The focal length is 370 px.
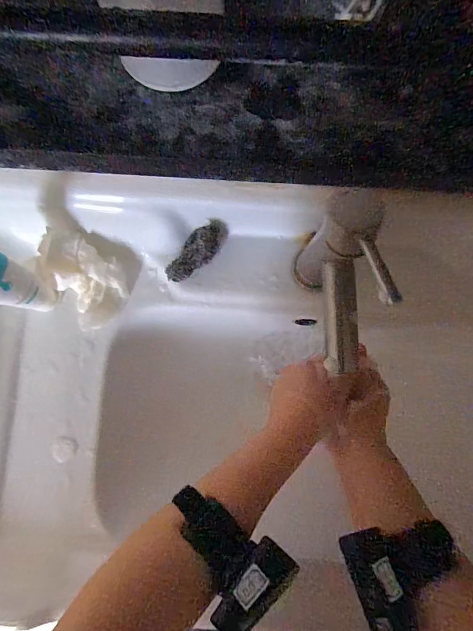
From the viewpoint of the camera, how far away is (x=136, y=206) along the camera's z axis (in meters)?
0.420

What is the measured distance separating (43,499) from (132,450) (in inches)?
4.21

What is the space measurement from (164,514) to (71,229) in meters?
0.308

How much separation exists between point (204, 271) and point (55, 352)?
0.203 meters

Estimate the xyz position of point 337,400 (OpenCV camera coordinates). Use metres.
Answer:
(0.099, 0.084, 0.364)

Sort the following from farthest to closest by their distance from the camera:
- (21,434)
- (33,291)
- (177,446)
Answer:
(177,446)
(21,434)
(33,291)

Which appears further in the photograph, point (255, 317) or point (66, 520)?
point (255, 317)

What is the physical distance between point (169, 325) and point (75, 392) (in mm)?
138

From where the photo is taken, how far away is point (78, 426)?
1.447 feet

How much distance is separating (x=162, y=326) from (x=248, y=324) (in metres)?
0.121

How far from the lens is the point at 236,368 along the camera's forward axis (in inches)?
21.33

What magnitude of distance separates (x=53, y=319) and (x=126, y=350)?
0.093m

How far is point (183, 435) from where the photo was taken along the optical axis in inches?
19.94

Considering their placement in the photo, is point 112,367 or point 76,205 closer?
point 76,205

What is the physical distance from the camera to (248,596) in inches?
10.86

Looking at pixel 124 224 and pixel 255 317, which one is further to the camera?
pixel 255 317

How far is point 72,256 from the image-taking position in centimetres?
42.8

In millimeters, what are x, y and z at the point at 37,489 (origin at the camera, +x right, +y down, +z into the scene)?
(-226, 197, 420)

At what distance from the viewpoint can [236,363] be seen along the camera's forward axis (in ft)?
1.753

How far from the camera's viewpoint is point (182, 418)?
507 millimetres

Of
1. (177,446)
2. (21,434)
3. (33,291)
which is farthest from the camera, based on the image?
(177,446)

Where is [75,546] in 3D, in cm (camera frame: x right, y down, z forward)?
(-18.2, 26.1, 41.9)

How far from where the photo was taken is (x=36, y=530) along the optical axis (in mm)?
413
